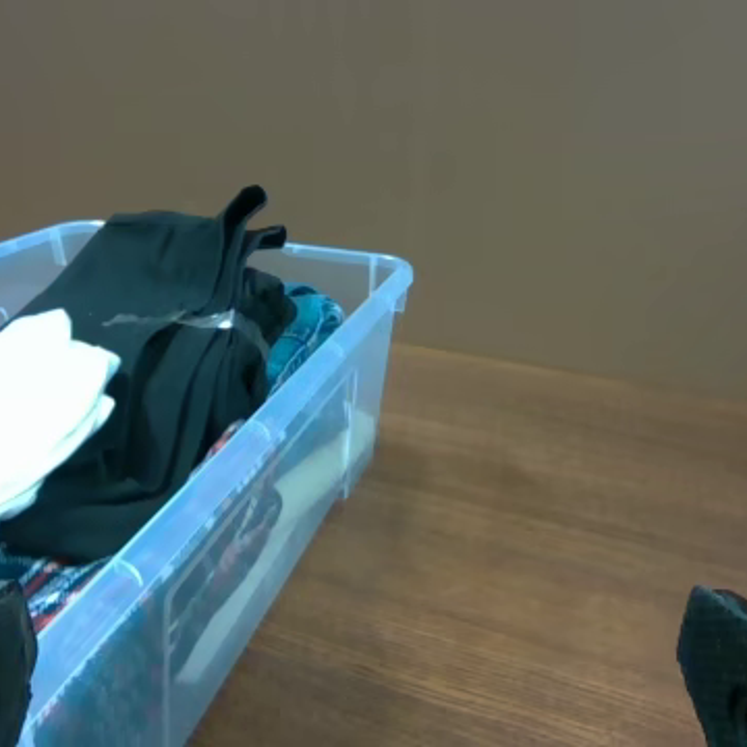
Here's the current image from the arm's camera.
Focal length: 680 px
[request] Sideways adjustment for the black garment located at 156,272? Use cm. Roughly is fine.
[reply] 14 centimetres left, roughly.
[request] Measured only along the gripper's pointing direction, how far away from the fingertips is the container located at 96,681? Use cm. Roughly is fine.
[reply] About 5 centimetres.
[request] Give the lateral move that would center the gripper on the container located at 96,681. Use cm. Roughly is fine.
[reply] Best guess: 7 centimetres left.
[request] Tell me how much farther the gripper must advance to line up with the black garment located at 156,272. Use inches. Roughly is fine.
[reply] About 13 inches, forward only.
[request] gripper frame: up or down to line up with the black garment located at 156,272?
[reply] It's down in the gripper's frame.
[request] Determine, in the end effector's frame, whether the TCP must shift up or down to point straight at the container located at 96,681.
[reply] Move the gripper down.
